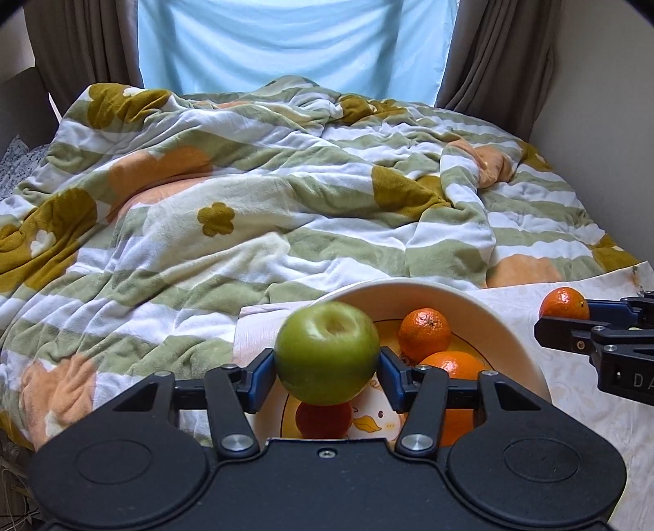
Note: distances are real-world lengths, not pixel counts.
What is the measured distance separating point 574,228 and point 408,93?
924 millimetres

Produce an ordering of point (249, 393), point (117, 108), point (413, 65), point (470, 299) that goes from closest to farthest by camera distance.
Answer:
point (249, 393) → point (470, 299) → point (117, 108) → point (413, 65)

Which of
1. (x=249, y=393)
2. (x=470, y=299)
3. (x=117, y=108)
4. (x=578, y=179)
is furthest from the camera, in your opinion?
(x=578, y=179)

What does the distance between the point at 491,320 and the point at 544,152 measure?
1.25 m

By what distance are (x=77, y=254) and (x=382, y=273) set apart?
58.8cm

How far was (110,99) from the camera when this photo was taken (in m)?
0.52

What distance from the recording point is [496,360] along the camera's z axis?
189 mm

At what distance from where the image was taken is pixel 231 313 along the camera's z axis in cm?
42.3

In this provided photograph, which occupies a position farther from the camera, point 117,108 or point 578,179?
point 578,179

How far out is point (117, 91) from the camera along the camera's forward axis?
52.8cm

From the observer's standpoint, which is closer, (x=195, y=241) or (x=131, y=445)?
(x=131, y=445)

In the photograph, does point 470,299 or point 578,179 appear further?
point 578,179

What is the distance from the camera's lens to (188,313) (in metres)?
0.41

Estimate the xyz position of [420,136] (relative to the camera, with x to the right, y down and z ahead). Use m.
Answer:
(0.259, -0.412, 0.743)

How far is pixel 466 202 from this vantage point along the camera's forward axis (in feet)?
1.66

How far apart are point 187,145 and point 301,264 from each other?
0.36 metres

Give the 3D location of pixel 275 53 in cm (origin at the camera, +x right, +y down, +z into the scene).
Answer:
(-20.3, -91.3, 93.1)

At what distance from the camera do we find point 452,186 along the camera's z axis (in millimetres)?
559

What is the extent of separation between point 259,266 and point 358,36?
3.543 feet

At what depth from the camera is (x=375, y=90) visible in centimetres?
110.9

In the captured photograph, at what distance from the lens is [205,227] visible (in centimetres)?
46.9

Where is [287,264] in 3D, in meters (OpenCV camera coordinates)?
(-0.062, -0.033, 0.470)

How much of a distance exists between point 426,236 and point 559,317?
1.187 ft
